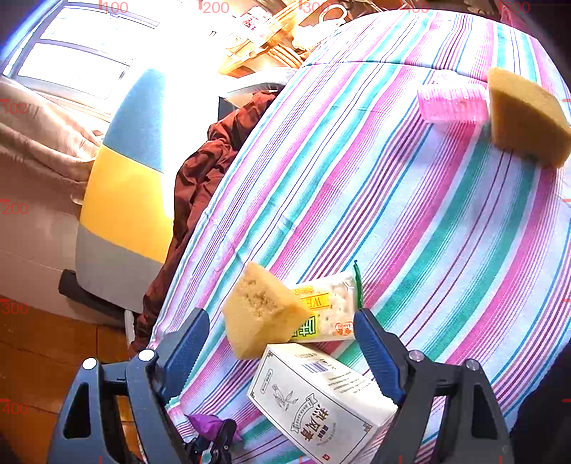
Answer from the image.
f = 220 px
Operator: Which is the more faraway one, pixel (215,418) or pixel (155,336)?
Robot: pixel (155,336)
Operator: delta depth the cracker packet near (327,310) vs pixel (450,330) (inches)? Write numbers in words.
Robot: two inches
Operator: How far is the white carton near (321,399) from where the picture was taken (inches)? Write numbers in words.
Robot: four inches
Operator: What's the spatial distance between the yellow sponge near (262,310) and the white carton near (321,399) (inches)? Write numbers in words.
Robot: three inches
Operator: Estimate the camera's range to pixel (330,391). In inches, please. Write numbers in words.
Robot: four inches
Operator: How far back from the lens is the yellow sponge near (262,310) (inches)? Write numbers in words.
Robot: six inches
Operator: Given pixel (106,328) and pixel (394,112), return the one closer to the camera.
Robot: pixel (394,112)
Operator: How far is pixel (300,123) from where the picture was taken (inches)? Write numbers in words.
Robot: ten inches
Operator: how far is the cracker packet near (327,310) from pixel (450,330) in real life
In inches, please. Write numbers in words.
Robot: four inches
